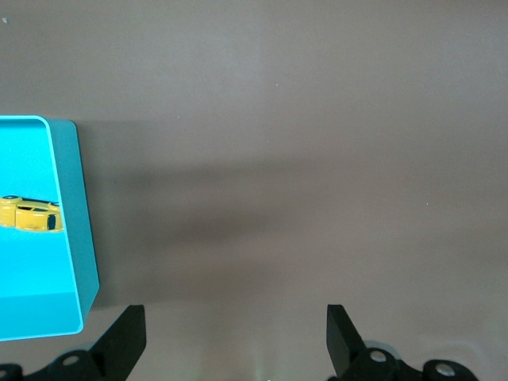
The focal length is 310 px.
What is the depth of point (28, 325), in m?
0.49
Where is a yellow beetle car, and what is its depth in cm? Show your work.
Location: (28, 214)
Opposite edges: (28, 230), (33, 199)
Apparent size = sqrt((33 - 28)^2 + (230 - 199)^2) = 31 px
Physical size ≈ 5.0 cm
Depth = focal length * physical size / apparent size = 310 * 5.0 / 31 = 50.0 cm
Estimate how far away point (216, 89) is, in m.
0.49
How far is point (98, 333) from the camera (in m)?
0.59
